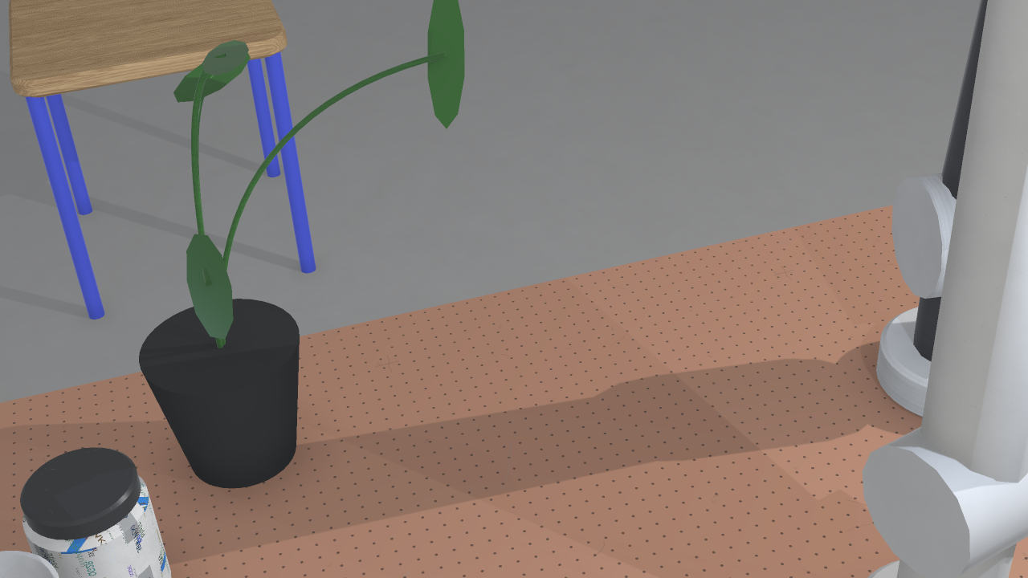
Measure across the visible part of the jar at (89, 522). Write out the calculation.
True size ≈ 7.4 cm
Edge pixels: (27, 540), (151, 505)
Size in the image = √((151 - 27)² + (540 - 505)²) = 129 px
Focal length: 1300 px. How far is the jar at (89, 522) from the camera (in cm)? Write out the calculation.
Distance = focal length × true size / size in the image = 1300 × 7.4 / 129 = 74.6 cm
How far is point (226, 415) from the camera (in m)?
0.882
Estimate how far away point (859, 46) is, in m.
3.059
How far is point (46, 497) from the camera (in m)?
0.794
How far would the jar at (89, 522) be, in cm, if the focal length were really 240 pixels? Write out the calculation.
Distance = focal length × true size / size in the image = 240 × 7.4 / 129 = 13.8 cm
